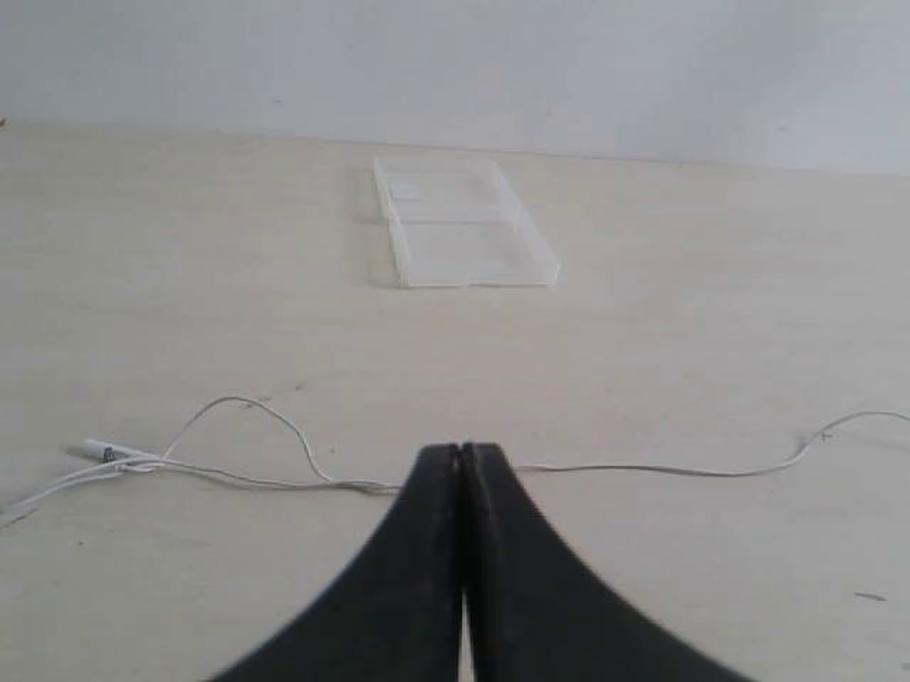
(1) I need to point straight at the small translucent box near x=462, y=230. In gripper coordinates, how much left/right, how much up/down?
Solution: 6mm to the right, then 61mm down.
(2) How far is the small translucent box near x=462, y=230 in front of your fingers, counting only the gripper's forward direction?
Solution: About 428mm.
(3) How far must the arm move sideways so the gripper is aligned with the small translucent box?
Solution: 6mm to the right.
